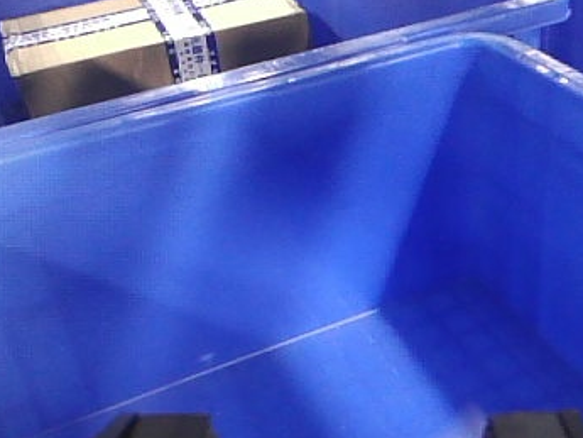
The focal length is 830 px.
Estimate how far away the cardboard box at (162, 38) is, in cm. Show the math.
True size ≈ 26.3 cm
Edges: (10, 70), (303, 10)
Apparent size = √((303 - 10)² + (70 - 10)²) = 299 px
Depth = focal length · true size / apparent size = 830 · 26.3 / 299 = 73.0 cm
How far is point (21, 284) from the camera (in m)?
0.406
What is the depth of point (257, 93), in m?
0.420
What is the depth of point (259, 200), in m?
0.447
